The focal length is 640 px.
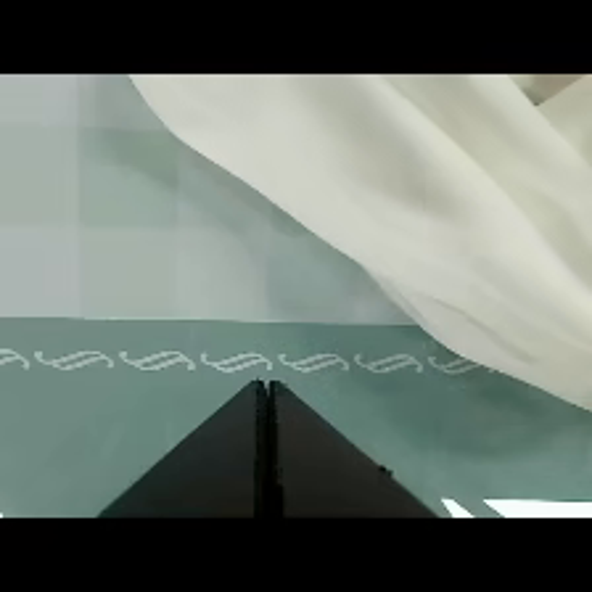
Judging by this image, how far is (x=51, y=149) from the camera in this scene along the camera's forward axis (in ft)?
0.825

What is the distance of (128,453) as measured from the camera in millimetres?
293

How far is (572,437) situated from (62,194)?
10.54 inches

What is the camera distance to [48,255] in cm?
26.4

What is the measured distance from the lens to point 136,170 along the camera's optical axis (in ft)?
0.847

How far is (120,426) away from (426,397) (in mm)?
144

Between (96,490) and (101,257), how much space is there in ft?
0.364

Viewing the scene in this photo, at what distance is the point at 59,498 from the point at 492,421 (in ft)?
0.690

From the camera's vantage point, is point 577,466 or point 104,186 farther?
point 577,466

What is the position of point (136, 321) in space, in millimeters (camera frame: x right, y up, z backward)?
(-61, -6, -277)

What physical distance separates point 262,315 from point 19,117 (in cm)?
12.7

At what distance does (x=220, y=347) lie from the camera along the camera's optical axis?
28.5cm

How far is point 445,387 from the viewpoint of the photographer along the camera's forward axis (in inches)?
11.96

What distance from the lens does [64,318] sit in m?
0.273

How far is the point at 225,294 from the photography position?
27.8 cm

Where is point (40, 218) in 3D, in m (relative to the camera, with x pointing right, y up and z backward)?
(-0.096, 0.036, -0.259)

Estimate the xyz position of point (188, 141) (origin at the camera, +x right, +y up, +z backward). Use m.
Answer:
(-0.035, 0.066, -0.253)

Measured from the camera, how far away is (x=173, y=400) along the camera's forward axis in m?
0.289

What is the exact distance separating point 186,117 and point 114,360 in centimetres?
10.9
